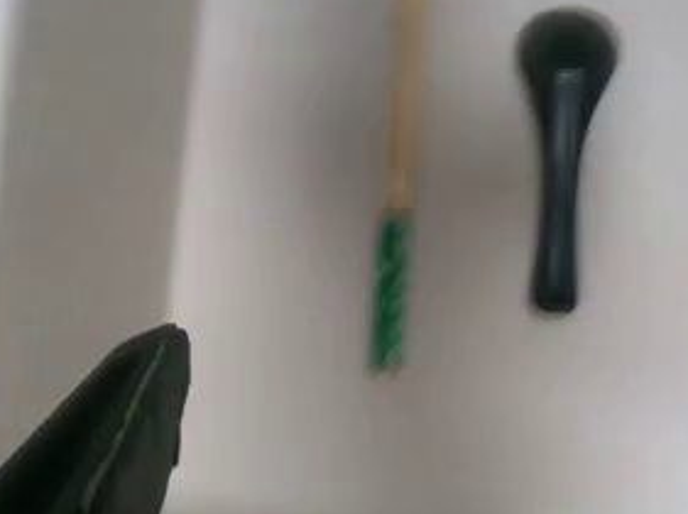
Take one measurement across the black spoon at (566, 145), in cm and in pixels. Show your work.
Physical span ≈ 13.7 cm
Endpoints: (566, 11), (566, 312)
Apparent span = 312 - 11 = 301 px
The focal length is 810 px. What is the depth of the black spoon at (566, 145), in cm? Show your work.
Distance from the camera = focal length · physical span / apparent span = 810 · 13.7 / 301 = 36.9 cm
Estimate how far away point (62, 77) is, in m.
0.270
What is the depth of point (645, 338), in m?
0.376
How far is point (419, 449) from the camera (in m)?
0.380
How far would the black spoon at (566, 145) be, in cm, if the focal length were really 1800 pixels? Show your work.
Distance from the camera = focal length · physical span / apparent span = 1800 · 13.7 / 301 = 81.9 cm
